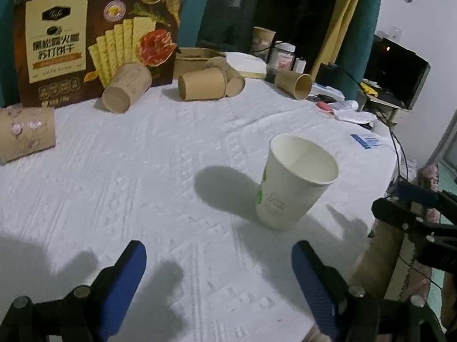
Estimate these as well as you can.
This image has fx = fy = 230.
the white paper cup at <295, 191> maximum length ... 10 cm
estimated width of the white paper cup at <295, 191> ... 6 cm
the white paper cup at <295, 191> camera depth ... 20 cm
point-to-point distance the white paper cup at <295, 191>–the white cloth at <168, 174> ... 15 cm
